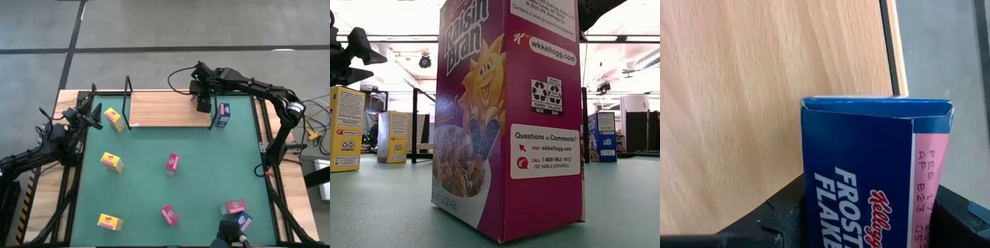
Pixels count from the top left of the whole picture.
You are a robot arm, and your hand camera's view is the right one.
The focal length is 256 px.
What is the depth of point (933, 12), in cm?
130.7
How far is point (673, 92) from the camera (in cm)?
16.6
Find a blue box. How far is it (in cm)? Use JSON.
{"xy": [869, 189], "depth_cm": 7.1}
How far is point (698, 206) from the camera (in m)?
0.18
